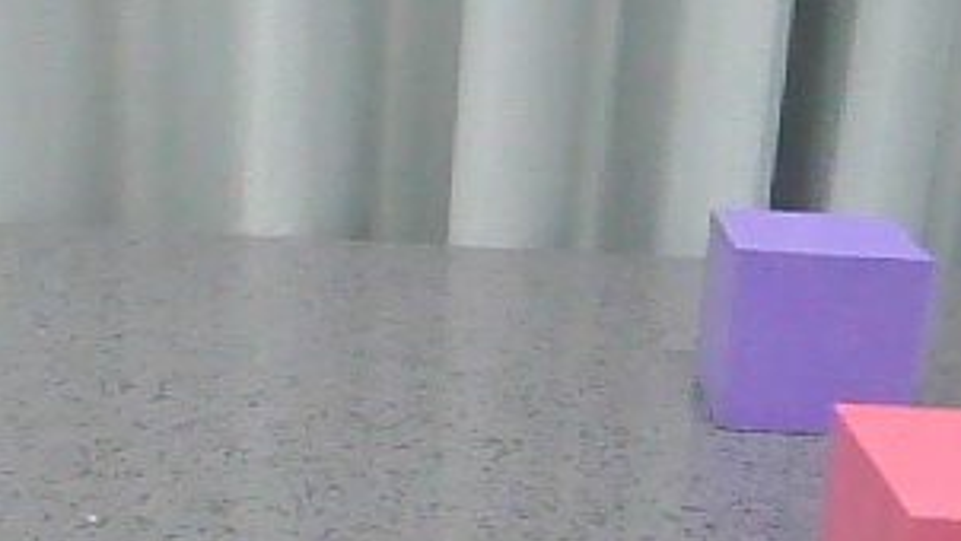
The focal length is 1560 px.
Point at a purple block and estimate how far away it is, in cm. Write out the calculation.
Pixel: (816, 307)
Opposite edges: (808, 430), (822, 214)
Size in pixels = sqrt((822 - 808)**2 + (430 - 214)**2) = 216 px
True size ~ 7.2 cm
Distance = focal length * true size / size in pixels = 1560 * 7.2 / 216 = 52.0 cm
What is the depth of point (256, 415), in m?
0.488
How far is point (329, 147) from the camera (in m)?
0.723
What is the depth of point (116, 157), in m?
0.742
